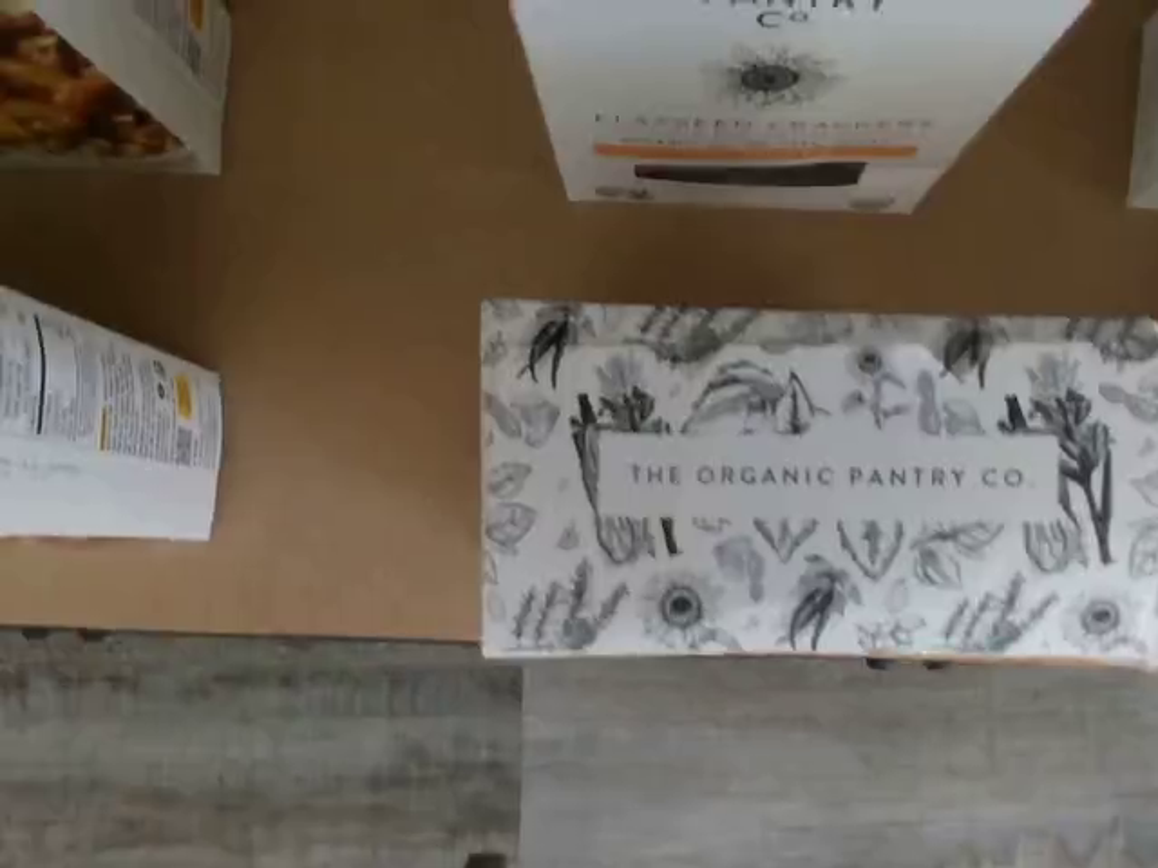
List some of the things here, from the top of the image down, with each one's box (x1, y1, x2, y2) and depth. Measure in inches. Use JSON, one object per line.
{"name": "food package", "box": [0, 0, 230, 174], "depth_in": 12.7}
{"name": "food package", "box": [514, 0, 1087, 213], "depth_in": 11.1}
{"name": "food package", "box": [0, 288, 223, 541], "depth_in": 11.5}
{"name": "food package", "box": [481, 300, 1158, 667], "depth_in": 7.4}

